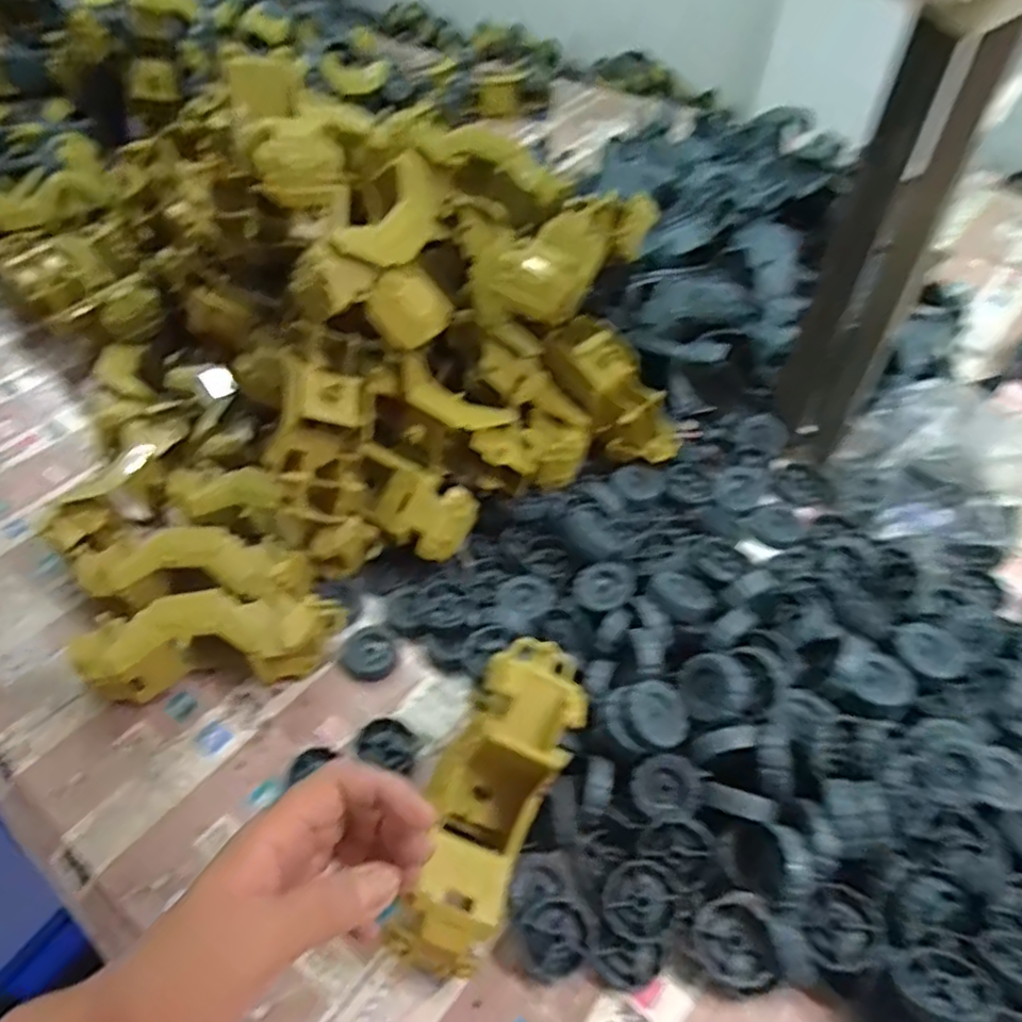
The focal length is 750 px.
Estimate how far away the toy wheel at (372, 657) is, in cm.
52.5
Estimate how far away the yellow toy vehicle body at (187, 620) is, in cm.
51.0
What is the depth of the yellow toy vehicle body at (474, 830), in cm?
40.1
